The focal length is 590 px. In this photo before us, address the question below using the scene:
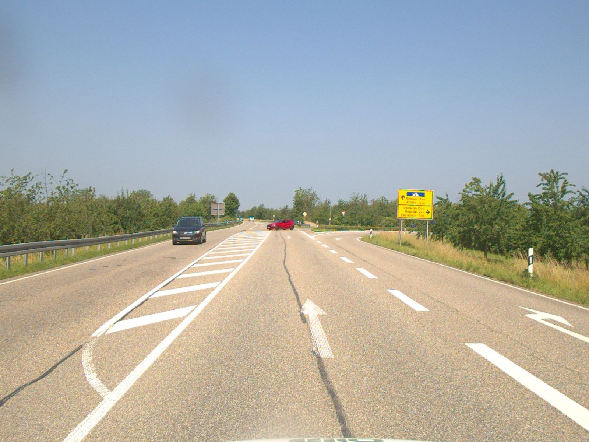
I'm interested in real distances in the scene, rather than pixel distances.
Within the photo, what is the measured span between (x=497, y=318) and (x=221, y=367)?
18.8 ft

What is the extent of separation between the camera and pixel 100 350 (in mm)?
7206

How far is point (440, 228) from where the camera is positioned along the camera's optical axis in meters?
54.9

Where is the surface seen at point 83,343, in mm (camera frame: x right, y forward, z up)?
(-2689, 7628, -1483)

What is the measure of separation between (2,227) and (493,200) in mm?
36287

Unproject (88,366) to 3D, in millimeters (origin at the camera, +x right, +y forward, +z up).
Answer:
(-2222, 6459, -1495)

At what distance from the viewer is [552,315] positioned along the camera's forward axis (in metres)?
10.8

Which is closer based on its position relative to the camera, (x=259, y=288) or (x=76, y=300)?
(x=76, y=300)

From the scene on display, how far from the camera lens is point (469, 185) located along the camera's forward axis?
159 ft

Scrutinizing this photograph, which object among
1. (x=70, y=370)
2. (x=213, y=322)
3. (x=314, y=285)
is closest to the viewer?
(x=70, y=370)

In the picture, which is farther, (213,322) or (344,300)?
(344,300)

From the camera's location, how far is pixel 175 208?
76.3 meters

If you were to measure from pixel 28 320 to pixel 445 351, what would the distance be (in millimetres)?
6396

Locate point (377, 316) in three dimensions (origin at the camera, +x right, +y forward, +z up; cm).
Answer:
(140, 1002, -154)

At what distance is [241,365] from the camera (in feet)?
21.4

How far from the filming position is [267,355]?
7048 mm

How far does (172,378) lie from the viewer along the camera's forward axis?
19.3 feet

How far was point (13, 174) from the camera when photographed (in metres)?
37.4

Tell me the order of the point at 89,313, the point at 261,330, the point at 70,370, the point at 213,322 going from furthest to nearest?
the point at 89,313
the point at 213,322
the point at 261,330
the point at 70,370

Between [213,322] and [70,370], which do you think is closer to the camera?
[70,370]

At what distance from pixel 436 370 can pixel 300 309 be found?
14.7ft

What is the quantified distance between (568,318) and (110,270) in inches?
554

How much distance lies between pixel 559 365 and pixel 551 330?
8.28ft
